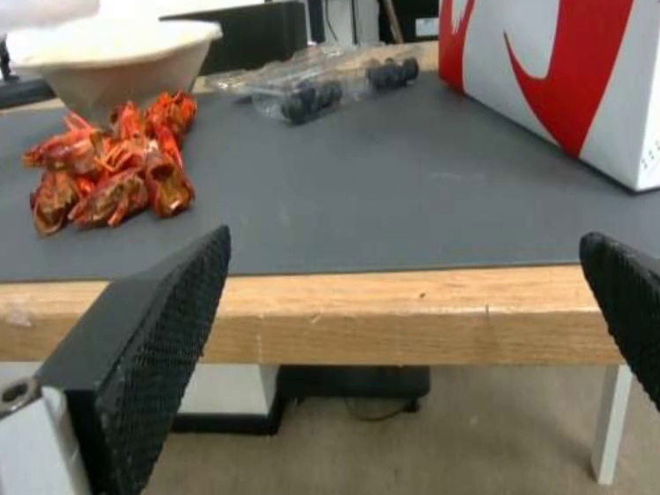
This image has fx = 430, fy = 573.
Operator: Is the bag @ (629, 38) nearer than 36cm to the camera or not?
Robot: yes
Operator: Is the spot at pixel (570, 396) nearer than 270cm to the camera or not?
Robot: yes
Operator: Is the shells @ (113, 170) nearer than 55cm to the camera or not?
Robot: yes
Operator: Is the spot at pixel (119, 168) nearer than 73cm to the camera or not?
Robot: yes
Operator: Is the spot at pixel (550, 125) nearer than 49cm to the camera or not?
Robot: yes
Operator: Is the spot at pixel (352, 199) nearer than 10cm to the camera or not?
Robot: no
